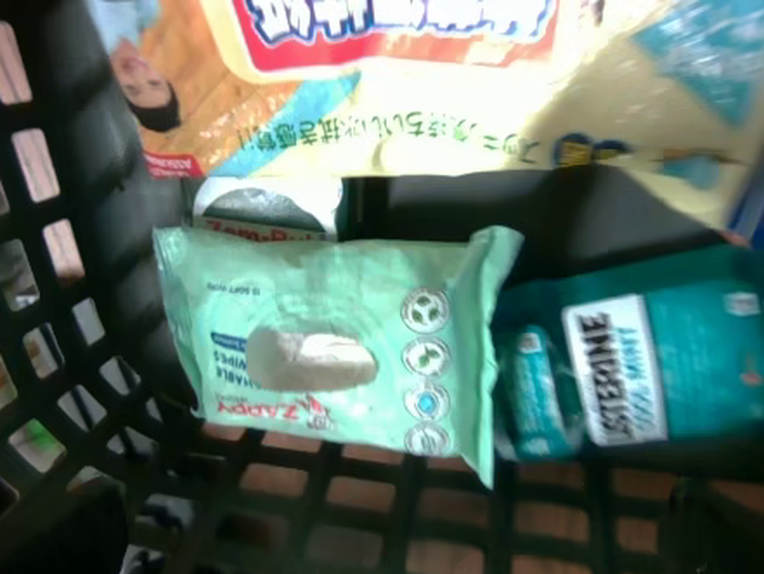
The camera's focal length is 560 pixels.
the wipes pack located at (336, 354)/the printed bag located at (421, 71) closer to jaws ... The wipes pack
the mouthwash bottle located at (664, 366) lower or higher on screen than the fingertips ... Higher
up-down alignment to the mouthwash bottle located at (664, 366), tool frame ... Down by 2 cm
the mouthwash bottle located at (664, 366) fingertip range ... 12 cm
